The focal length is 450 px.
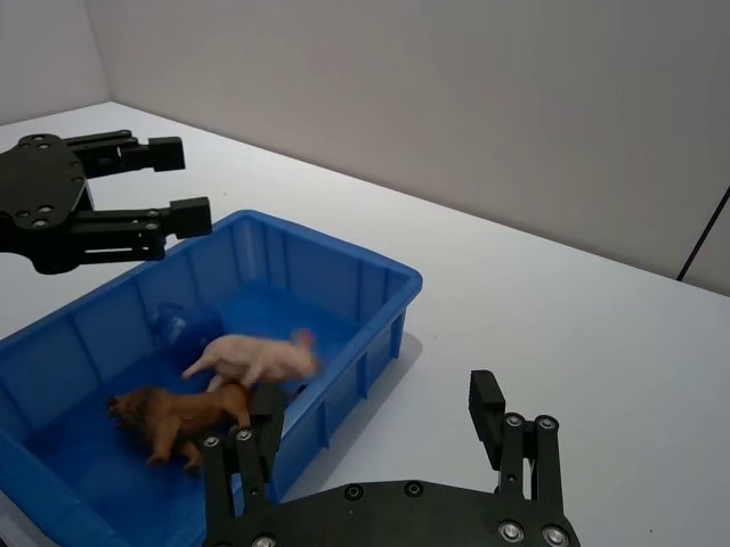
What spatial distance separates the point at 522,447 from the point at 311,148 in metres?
0.556

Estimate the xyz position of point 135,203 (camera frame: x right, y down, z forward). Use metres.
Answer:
(-0.275, -0.085, 0.539)

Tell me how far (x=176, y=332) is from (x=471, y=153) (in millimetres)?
369

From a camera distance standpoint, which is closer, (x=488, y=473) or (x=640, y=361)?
(x=488, y=473)

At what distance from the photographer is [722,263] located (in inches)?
16.63

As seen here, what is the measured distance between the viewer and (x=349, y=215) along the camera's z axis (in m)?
0.525

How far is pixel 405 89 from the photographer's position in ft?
1.719

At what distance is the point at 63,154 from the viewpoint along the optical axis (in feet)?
0.730

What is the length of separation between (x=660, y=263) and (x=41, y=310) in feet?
1.938

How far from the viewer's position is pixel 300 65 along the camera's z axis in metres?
0.575

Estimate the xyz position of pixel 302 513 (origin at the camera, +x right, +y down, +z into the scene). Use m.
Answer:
(-0.015, 0.058, 0.109)

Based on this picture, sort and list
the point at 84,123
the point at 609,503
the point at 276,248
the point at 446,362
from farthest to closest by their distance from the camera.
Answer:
the point at 84,123 > the point at 276,248 > the point at 446,362 > the point at 609,503

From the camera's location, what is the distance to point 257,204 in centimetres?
54.2

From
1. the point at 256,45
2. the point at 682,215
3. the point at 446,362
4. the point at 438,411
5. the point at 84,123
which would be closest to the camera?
the point at 438,411

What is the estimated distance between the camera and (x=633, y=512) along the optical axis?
261mm

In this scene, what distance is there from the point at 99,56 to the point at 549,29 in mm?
743

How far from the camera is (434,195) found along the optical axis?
56.7 centimetres

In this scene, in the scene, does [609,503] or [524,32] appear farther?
[524,32]

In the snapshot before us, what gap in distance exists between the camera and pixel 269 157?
64.1 centimetres

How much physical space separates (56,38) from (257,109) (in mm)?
373

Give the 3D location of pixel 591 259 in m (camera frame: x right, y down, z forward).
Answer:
(0.240, -0.016, 0.470)

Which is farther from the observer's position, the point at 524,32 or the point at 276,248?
the point at 524,32

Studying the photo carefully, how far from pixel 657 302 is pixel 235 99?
23.49 inches
